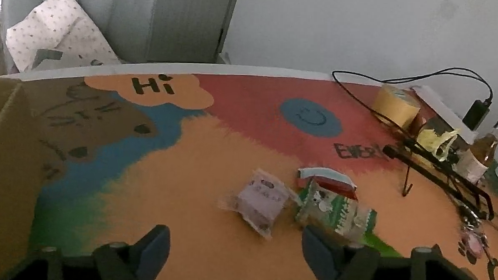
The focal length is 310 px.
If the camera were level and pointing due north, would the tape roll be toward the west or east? east
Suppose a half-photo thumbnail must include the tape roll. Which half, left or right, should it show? right
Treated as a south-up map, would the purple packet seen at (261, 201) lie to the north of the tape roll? yes
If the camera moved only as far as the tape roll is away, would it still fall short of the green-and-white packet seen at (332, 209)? no
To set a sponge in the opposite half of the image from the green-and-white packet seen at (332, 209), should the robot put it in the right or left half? left
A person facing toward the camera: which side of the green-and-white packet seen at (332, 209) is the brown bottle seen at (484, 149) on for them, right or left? left
